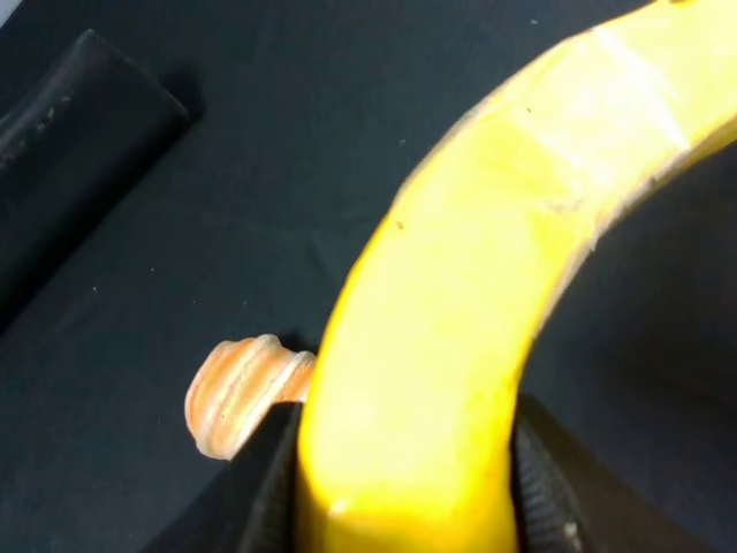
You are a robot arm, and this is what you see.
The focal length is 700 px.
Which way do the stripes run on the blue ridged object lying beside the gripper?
The ridged object beside the gripper is orange and white, not blue.
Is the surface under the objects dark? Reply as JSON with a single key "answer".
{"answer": "yes"}
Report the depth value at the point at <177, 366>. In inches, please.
13.9 inches
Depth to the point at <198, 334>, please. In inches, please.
13.7 inches
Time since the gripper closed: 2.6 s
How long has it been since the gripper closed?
2.6 seconds
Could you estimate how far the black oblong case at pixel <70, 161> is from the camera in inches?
13.2 inches
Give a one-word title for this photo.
Grasp
